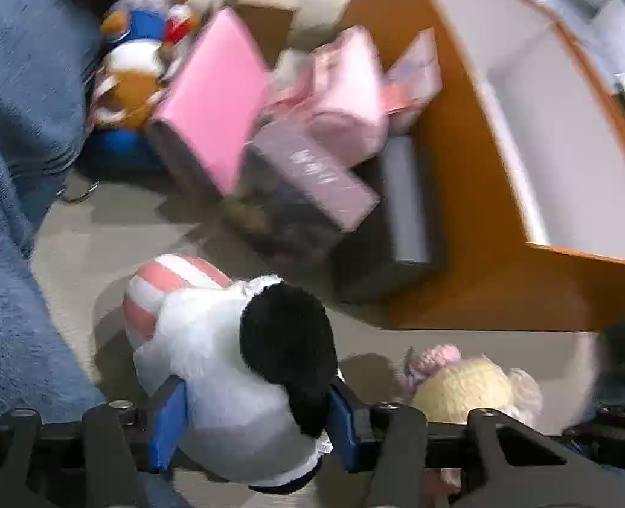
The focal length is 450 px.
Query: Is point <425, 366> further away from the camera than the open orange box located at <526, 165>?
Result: nope
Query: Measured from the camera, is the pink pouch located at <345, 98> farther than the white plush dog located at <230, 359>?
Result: yep
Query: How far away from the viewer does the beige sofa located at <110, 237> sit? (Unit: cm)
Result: 23.9 centimetres or so.
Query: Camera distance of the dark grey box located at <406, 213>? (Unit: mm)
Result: Its depth is about 226 millimetres.
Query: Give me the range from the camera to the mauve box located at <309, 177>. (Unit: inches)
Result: Depth: 7.8 inches.
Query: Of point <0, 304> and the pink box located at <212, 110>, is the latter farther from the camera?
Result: yep
